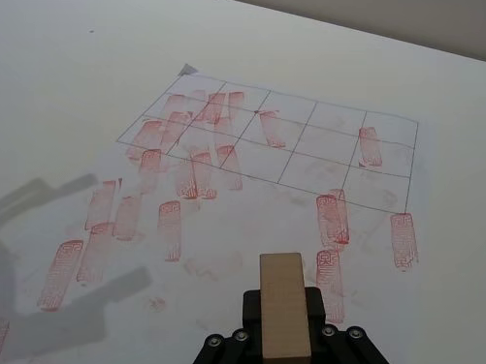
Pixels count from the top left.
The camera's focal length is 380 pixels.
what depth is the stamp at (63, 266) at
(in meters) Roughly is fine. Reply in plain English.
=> In this image, the depth of the stamp at (63, 266) is roughly 0.21 meters.
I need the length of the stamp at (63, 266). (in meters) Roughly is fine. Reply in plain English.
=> The actual length of the stamp at (63, 266) is close to 0.04 meters.
